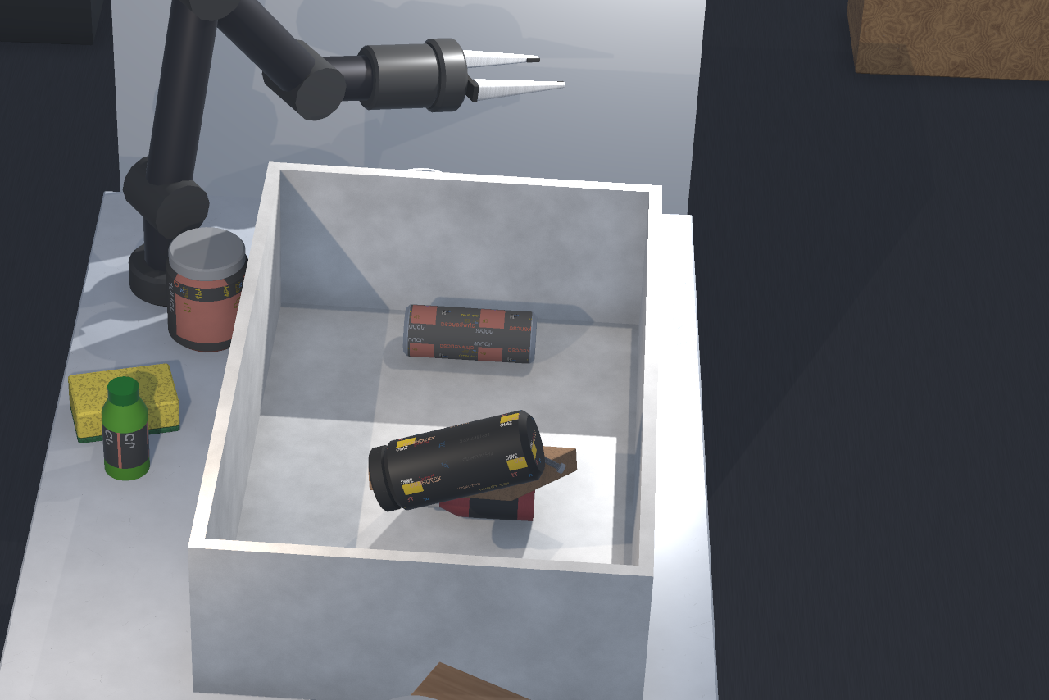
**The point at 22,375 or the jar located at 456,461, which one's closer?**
The jar located at 456,461.

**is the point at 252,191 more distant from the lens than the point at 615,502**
Yes.

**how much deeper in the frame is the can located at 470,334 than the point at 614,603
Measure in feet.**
Around 1.5 feet.

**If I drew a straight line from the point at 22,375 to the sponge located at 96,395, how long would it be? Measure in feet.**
Around 4.1 feet.

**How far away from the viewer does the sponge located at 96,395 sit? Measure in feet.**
Around 9.8 feet.

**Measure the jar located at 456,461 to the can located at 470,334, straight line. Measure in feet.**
Around 1.2 feet.

